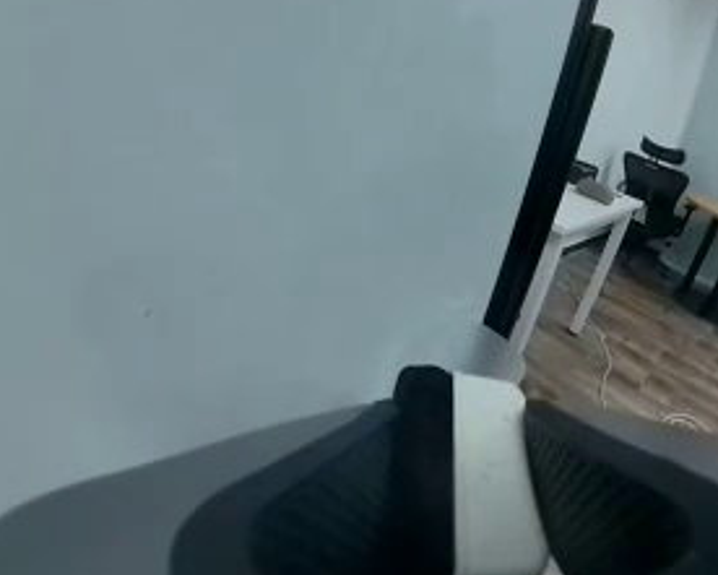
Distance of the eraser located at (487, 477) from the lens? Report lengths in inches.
Approx. 3.7 inches

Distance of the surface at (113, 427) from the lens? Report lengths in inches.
Approx. 6.2 inches

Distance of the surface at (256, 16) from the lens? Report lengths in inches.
Approx. 4.1 inches

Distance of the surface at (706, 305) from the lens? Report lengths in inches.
Approx. 82.6 inches

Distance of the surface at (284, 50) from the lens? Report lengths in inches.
Approx. 4.6 inches

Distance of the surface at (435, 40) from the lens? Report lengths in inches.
Approx. 5.7 inches

